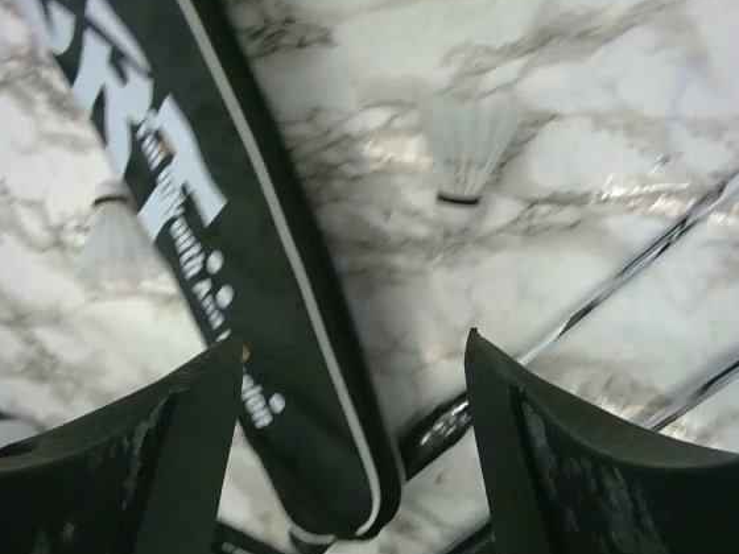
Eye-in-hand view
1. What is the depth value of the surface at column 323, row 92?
0.349 metres
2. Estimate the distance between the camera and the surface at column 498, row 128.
0.305 metres
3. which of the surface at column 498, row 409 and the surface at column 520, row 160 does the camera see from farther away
the surface at column 520, row 160
